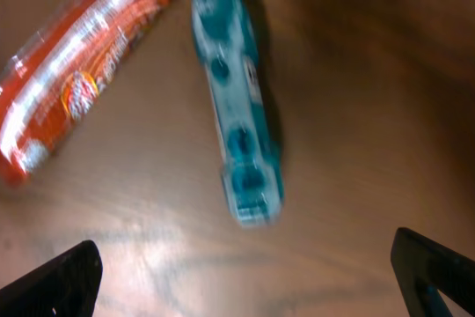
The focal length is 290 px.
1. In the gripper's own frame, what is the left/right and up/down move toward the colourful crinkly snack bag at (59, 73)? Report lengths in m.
left 0.126 m, up 0.042 m
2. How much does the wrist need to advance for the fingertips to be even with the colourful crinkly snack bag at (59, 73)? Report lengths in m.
0.130 m
